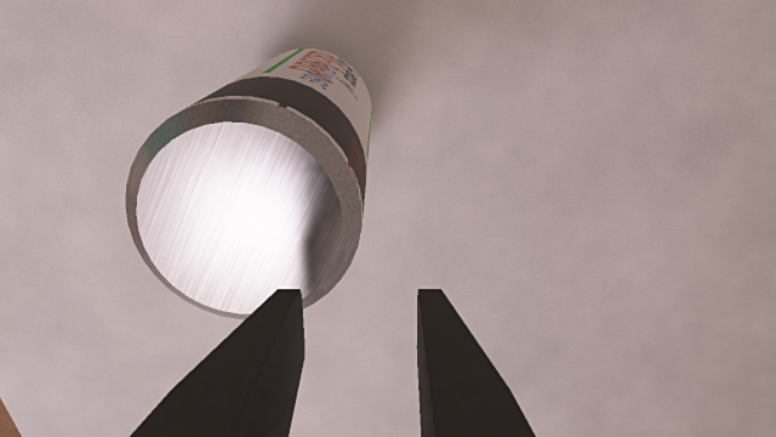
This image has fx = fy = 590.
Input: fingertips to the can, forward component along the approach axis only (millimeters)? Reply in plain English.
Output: The remaining forward travel before the fingers are even with the can is 11 mm.
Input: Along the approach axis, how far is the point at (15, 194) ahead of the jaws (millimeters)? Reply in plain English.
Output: The remaining forward travel before the fingers are even with the point at (15, 194) is 144 mm.
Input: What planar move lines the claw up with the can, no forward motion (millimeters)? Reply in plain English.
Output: The horizontal and vertical correction to target the can is 22 mm left and 26 mm up.
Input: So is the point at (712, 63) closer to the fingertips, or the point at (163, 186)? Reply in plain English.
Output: Comparing distances from the fingertips to the point at (712, 63) and to the point at (163, 186), the shorter one belongs to the point at (163, 186).
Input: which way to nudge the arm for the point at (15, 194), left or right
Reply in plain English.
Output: Relative to the gripper, the point at (15, 194) is on the left.
